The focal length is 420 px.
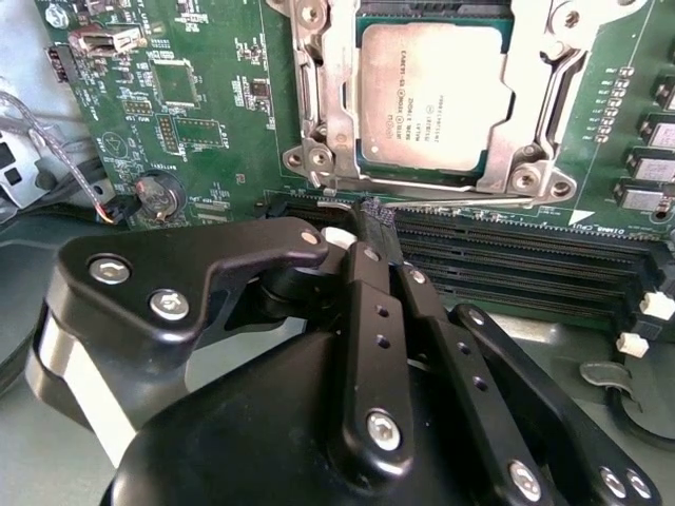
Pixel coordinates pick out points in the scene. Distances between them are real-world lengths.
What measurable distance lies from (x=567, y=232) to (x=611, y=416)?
6.9 centimetres

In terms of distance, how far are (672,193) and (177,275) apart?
0.478 feet

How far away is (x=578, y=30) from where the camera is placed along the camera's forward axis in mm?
106

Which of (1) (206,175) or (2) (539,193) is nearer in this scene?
(2) (539,193)

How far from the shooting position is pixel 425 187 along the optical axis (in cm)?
14.5

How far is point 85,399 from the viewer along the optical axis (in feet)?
0.229

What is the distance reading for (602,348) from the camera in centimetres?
16.7

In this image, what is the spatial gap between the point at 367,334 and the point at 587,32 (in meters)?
0.096

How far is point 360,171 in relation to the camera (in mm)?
149

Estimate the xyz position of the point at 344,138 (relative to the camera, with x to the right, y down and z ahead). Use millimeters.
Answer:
(3, -38, 141)

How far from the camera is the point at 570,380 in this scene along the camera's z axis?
16.1cm

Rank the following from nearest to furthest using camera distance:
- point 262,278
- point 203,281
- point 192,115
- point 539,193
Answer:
point 203,281
point 262,278
point 539,193
point 192,115

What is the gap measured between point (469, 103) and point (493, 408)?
86mm

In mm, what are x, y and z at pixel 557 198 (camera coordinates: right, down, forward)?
(74, -17, 139)

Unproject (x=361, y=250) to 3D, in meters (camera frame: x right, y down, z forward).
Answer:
(0.007, 0.000, 0.120)

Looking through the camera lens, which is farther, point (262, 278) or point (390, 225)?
point (390, 225)

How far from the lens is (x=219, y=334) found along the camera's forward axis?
0.103 meters

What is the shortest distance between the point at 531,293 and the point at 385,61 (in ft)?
0.348

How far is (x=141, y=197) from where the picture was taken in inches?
7.41

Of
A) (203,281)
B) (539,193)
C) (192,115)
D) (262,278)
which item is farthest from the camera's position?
(192,115)

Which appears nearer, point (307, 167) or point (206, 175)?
point (307, 167)

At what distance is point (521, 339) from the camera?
17.6 centimetres

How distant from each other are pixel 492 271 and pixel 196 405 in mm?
132
